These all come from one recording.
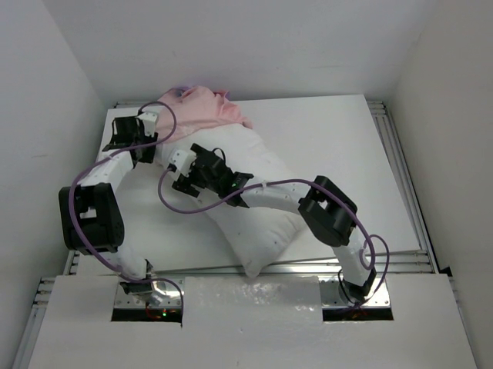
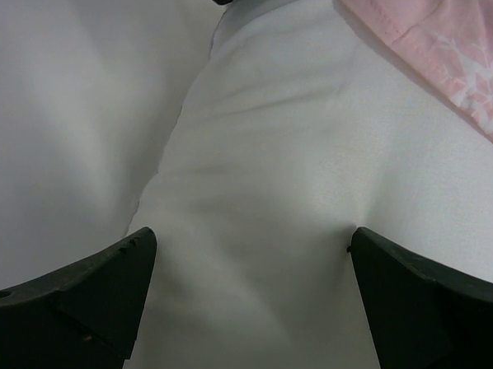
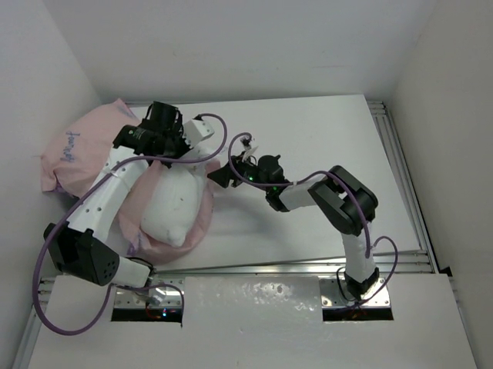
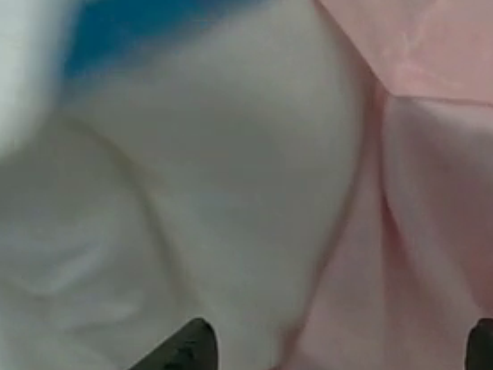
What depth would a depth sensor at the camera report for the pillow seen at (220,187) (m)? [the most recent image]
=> The pillow seen at (220,187) is at a depth of 0.191 metres.
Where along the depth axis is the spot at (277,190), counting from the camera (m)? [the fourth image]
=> The depth of the spot at (277,190) is 0.191 metres.
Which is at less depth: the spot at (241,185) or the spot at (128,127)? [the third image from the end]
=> Of the spot at (241,185) and the spot at (128,127), the lower depth value goes to the spot at (241,185).
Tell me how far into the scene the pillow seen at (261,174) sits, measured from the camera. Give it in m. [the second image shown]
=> The image puts the pillow seen at (261,174) at a depth of 0.150 metres.
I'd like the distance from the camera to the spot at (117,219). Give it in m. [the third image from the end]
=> The camera's distance to the spot at (117,219) comes out to 0.249 metres.
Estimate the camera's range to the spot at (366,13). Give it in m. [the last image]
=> In camera coordinates, the spot at (366,13) has a depth of 0.186 metres.
